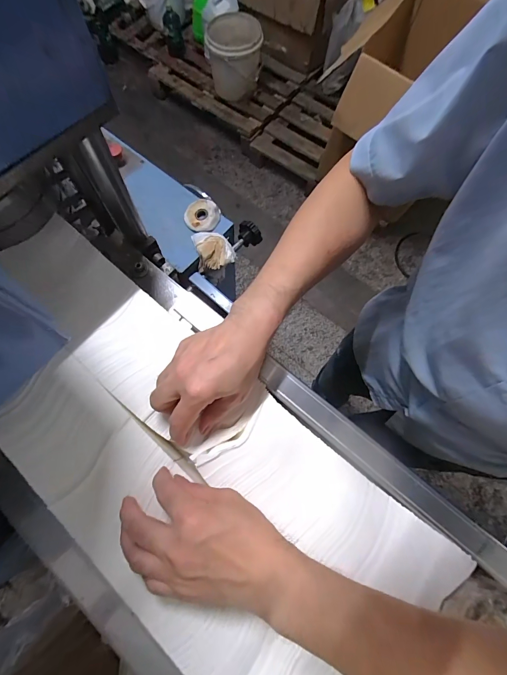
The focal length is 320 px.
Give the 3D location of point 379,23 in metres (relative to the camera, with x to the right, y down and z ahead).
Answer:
(0.424, -1.061, 1.035)

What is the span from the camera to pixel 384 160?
296mm

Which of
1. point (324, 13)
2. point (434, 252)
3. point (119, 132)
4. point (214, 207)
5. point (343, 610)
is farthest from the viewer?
point (119, 132)

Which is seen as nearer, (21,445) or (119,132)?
(21,445)

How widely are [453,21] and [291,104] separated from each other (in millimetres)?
660

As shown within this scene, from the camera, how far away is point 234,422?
35.7cm

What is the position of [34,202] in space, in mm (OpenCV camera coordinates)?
(-283, -174, 395)

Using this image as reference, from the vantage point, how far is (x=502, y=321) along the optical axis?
0.270 meters

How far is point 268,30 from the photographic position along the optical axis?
1.438 m

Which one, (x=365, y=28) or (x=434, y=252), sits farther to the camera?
(x=365, y=28)

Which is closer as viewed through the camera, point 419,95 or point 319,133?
point 419,95

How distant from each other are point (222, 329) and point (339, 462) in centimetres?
19.0

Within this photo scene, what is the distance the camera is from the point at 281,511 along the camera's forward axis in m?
0.331

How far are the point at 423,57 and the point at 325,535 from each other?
162.2cm

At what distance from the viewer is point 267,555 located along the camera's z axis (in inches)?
9.92

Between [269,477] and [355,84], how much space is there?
1197 millimetres

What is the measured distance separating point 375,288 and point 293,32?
4.251 ft

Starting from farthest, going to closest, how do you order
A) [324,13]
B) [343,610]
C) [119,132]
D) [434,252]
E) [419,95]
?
[119,132] > [324,13] > [434,252] > [419,95] > [343,610]

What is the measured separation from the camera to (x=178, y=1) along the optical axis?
1803mm

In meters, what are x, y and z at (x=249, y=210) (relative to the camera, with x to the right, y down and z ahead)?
(-0.021, -0.620, 1.522)

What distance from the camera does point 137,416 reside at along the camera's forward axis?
35.3cm

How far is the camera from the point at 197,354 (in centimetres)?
31.3

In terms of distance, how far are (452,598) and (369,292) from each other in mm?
1251
